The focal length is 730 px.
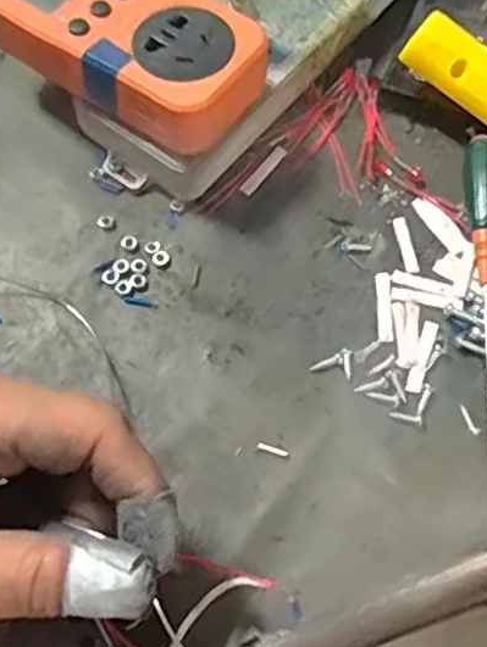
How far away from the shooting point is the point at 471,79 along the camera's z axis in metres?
0.33

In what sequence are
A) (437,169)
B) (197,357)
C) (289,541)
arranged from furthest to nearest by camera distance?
(437,169)
(197,357)
(289,541)

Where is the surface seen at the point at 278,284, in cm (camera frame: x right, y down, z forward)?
(1.6, -1.8, 32.5)

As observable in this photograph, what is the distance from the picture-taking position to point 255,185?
34.4 centimetres

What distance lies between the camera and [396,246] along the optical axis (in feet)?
1.09

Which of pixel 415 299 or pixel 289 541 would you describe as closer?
pixel 289 541

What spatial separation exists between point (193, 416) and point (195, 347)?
29mm

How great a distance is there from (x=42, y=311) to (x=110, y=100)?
9.6 cm

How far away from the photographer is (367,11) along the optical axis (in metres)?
0.37

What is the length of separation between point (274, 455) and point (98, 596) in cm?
12.3

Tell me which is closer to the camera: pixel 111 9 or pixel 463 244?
pixel 111 9

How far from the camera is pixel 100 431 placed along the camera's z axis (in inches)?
7.41

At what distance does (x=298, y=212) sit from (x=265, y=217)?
0.052 ft

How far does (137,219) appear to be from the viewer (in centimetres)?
33.6

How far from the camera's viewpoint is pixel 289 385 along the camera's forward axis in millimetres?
306

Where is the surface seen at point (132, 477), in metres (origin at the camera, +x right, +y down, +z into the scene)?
(-0.028, 0.039, 0.189)

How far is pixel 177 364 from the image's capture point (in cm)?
30.8

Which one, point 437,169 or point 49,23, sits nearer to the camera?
point 49,23

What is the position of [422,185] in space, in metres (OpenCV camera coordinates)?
(0.088, -0.068, 0.350)

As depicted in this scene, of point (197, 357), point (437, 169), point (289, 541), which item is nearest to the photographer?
point (289, 541)

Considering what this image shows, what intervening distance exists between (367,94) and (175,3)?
0.373 ft

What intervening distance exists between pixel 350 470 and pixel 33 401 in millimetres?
146

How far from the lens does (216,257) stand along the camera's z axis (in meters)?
0.33
